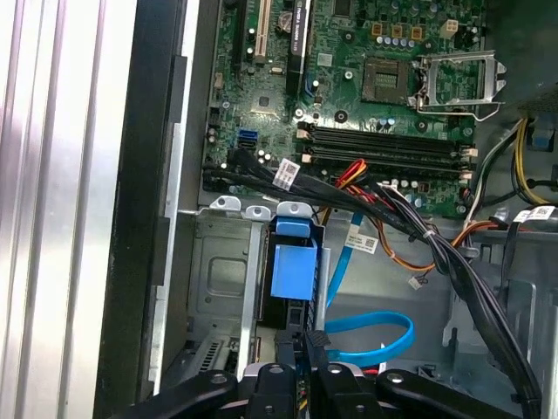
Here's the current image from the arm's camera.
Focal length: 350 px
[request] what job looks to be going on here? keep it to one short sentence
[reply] a gripper seems to be working on the parts inside an open desktop computer.
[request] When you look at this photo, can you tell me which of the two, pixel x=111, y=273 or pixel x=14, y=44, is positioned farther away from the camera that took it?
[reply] pixel x=14, y=44
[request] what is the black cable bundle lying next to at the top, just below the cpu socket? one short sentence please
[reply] the black cable bundle runs right beside the black memory slots on the green board.
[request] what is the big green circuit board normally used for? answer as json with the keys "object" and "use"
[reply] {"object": "motherboard", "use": "connecting a computer's processor, memory and other parts so they work together"}
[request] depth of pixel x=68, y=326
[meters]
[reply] ~0.328 meters
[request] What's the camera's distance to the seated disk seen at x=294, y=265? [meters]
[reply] ~0.173 meters
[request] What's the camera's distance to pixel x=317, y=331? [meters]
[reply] ~0.159 meters
